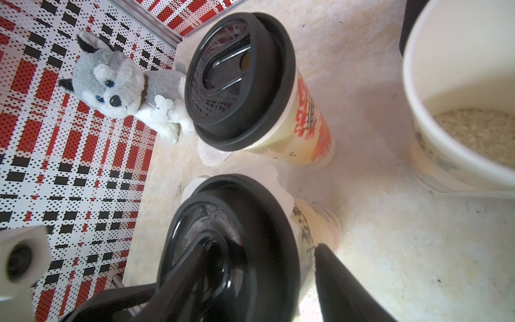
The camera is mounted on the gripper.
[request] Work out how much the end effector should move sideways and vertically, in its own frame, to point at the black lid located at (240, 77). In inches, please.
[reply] 0.4 in left, 3.2 in up
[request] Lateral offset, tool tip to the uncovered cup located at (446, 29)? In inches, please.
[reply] 2.6 in right
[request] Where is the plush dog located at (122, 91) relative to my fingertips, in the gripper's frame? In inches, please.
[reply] 10.2 in left, 1.7 in up, 11.4 in forward
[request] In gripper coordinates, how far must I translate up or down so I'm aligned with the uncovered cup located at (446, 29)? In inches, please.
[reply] 3.8 in up
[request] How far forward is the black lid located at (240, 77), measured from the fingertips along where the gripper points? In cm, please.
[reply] 4.2 cm
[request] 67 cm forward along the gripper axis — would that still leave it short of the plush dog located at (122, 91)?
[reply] No
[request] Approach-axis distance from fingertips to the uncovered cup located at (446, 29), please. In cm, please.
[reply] 1.6 cm
